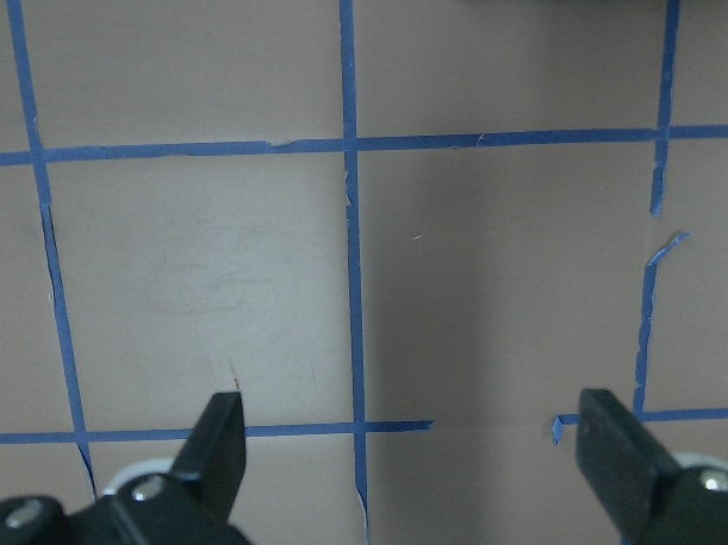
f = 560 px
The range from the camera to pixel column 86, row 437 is 48 cm.
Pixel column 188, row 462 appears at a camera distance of 11 cm.
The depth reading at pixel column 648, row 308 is 45 cm.
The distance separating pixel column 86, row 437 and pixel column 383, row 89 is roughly 38 cm.
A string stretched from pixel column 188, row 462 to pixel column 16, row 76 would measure 41 cm.
